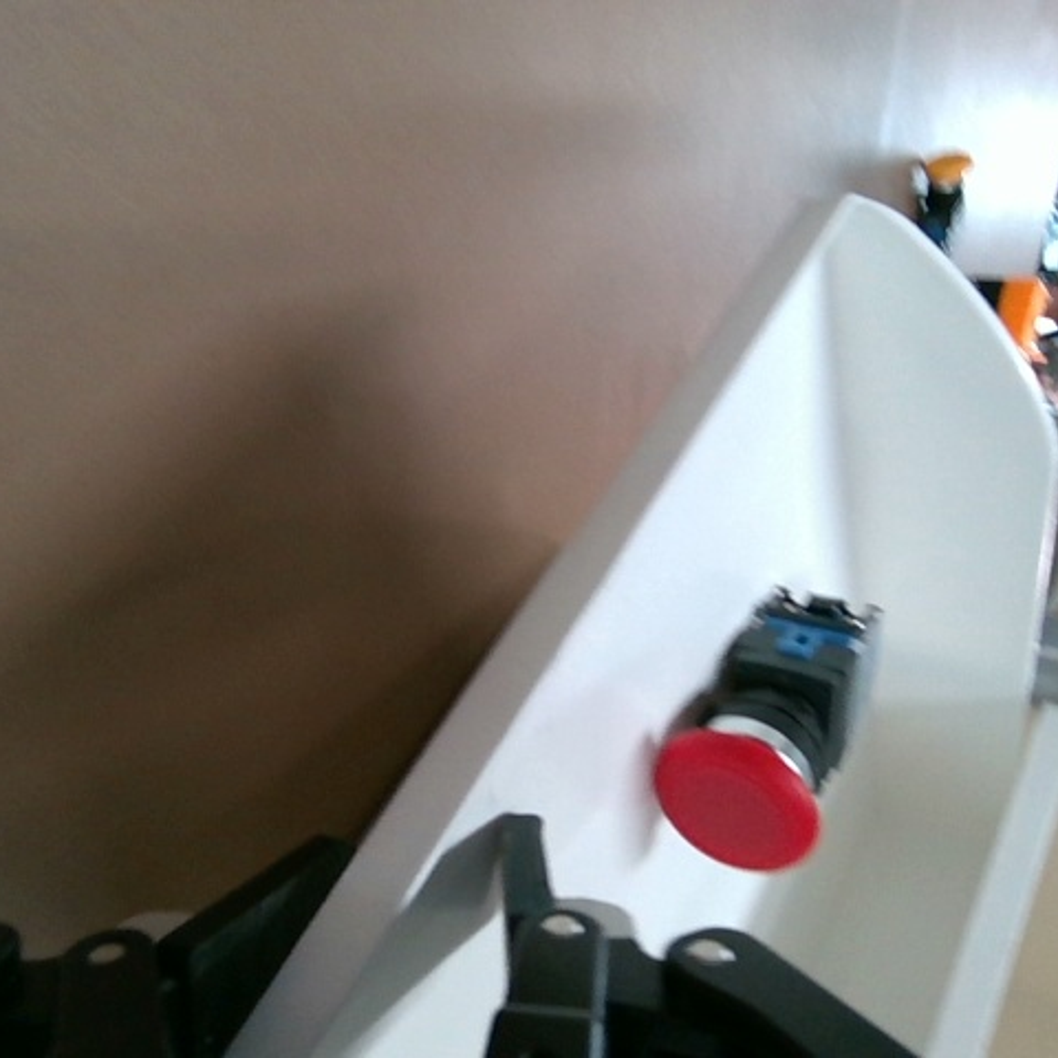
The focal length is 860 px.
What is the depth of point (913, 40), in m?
0.628
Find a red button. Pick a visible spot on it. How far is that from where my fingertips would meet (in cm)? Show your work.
Where the fingertips would meet: at (420, 861), depth ≈ 16.4 cm
Red button: at (735, 799), depth ≈ 19.5 cm
Ahead = object depth - fingertip depth = 19.5 - 16.4 = 3.1 cm
Right of the fingertips ≈ 7.0 cm
Down from the fingertips ≈ -0.3 cm
Straight-line distance = sqrt(ahead^2 + right^2 + down^2) = sqrt(3.1^2 + 7.0^2 + (-0.3)^2) = 7.7 cm
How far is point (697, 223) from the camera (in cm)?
44.8
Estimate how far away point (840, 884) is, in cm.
30.6
